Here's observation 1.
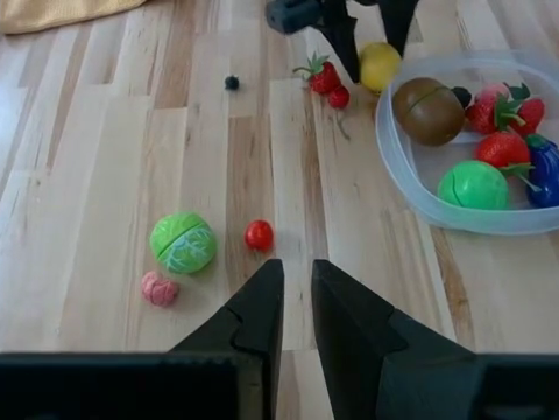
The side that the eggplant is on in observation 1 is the right.
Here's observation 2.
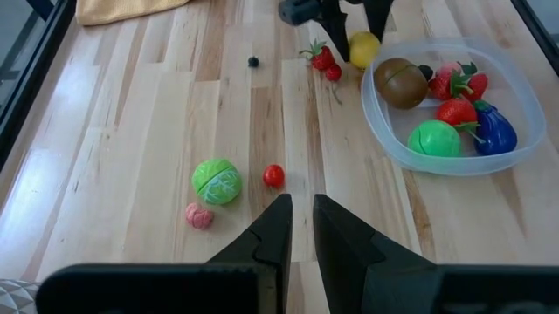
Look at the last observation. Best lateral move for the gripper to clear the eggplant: left.
